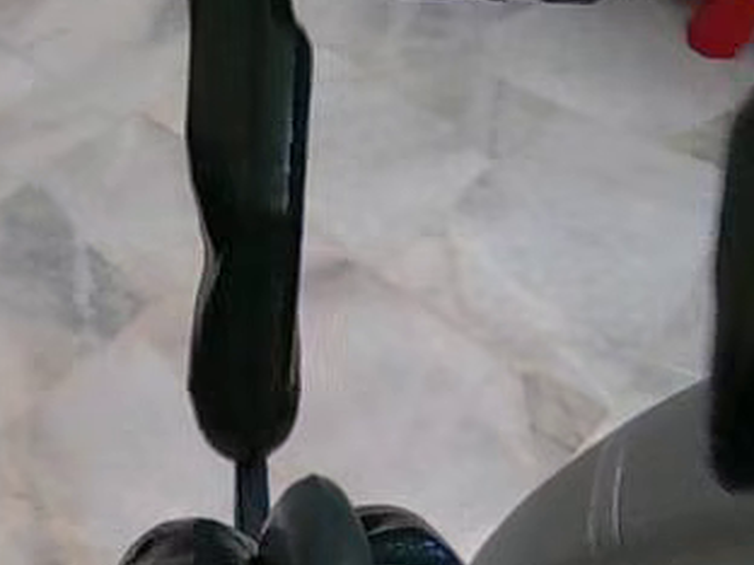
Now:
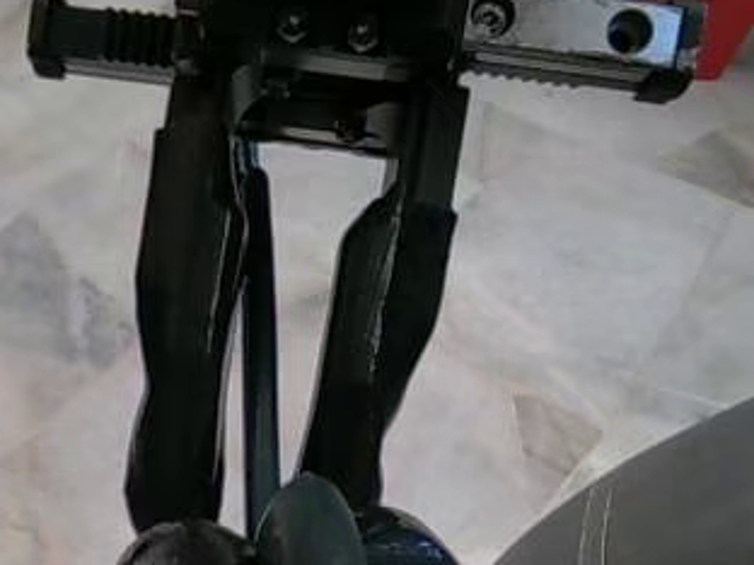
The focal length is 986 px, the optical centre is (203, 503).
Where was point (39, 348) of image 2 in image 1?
[44, 317]
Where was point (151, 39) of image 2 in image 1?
moved
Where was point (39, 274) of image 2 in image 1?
[45, 242]
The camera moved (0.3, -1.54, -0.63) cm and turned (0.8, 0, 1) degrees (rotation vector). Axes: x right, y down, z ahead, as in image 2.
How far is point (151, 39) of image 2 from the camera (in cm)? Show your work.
In image 1: it moved, so can't triangulate
Estimated depth ≈ 17.9 cm
